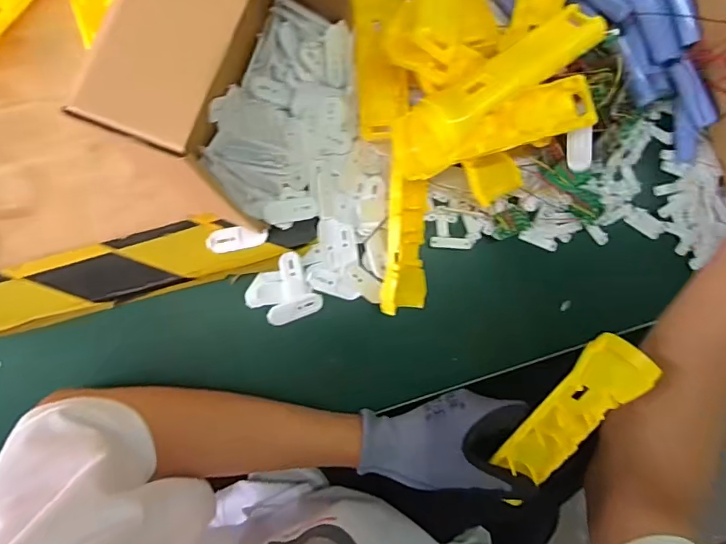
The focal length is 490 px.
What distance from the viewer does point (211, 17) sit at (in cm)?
24.1

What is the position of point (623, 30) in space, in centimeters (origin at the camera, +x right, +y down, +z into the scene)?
(24.7, -22.9, 45.9)

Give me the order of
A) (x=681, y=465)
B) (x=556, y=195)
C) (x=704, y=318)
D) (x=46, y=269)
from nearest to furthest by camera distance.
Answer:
1. (x=704, y=318)
2. (x=681, y=465)
3. (x=46, y=269)
4. (x=556, y=195)

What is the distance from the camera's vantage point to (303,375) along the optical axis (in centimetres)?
64.5

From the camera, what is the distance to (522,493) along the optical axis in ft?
1.253

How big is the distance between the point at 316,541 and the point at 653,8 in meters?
0.531

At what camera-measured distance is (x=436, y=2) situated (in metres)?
0.386

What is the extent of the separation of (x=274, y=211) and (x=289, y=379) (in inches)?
11.66

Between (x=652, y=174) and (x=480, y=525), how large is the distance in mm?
415

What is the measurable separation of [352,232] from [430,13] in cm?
18.8

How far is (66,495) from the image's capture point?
0.840 feet

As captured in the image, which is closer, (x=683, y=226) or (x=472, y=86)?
(x=472, y=86)

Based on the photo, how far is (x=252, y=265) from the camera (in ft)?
1.426

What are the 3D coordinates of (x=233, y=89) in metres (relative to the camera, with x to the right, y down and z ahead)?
(-0.107, -0.151, 0.402)

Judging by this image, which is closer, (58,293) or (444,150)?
(444,150)

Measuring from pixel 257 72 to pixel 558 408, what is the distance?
0.361 m

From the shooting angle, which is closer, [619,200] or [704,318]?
[704,318]

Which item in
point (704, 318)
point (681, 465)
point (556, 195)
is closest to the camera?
point (704, 318)

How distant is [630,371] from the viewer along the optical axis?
35.0cm

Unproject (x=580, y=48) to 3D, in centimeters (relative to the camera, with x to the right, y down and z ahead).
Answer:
(17.0, -17.5, 37.9)

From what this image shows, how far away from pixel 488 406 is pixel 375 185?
21.4 centimetres

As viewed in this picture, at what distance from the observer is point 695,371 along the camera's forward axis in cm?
33.7

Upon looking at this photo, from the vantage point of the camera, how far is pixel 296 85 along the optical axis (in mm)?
414
